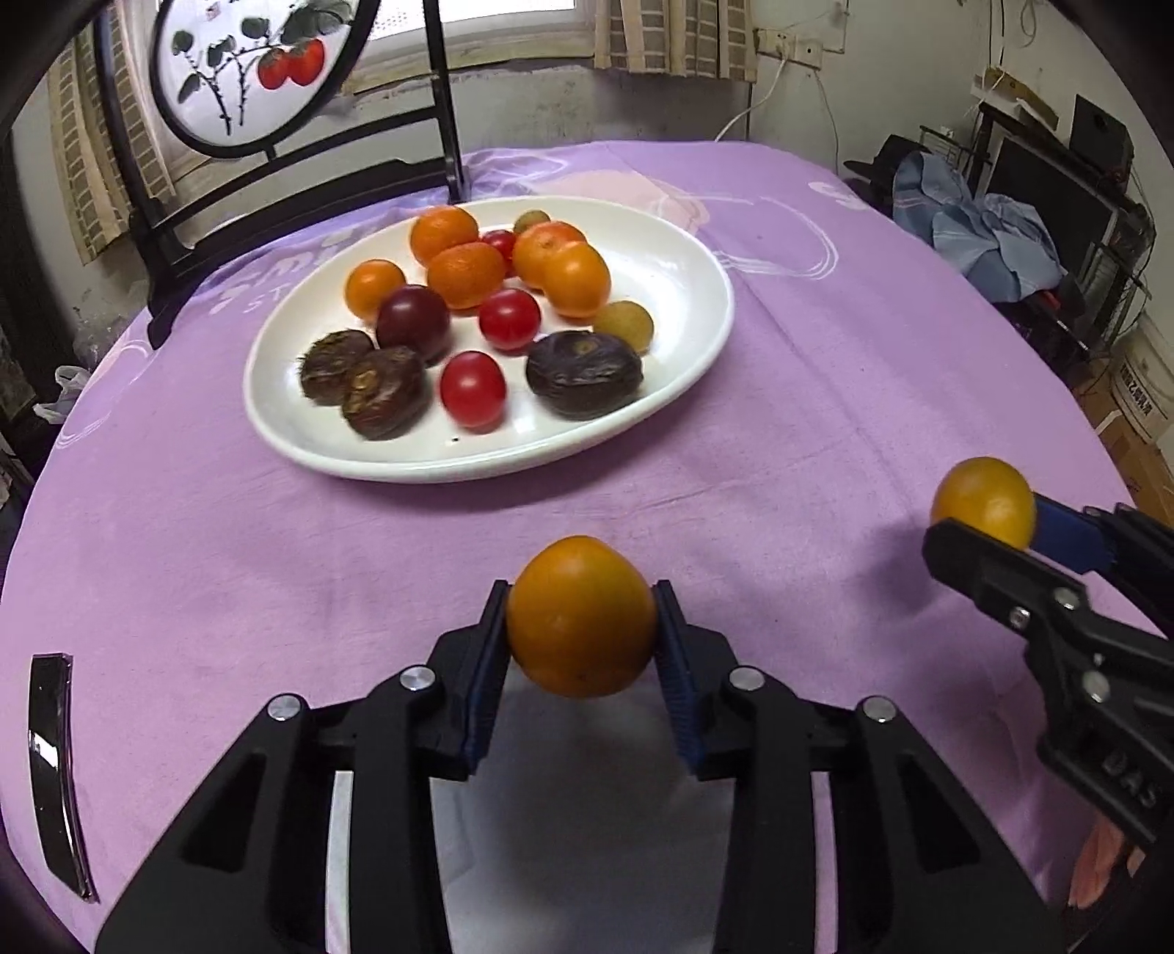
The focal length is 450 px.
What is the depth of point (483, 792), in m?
0.110
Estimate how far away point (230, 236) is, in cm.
30.5
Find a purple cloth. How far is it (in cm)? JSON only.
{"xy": [205, 577], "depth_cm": 14.9}
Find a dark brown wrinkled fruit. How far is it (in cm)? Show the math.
Pixel: (580, 372)
Edge pixels: (525, 374), (642, 374)
Span in the image = 642 - 525 = 117 px
Actual span ≈ 4.5 cm
Distance from the camera = focal length × actual span / span in the image = 450 × 4.5 / 117 = 17.3 cm
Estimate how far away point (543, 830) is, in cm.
10.3
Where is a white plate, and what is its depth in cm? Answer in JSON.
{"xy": [658, 263], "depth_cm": 24.8}
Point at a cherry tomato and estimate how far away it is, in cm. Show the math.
Pixel: (470, 382)
Edge pixels: (472, 351), (472, 428)
Span in the image = 428 - 351 = 77 px
Actual span ≈ 3.0 cm
Distance from the camera = focal length × actual span / span in the image = 450 × 3.0 / 77 = 17.5 cm
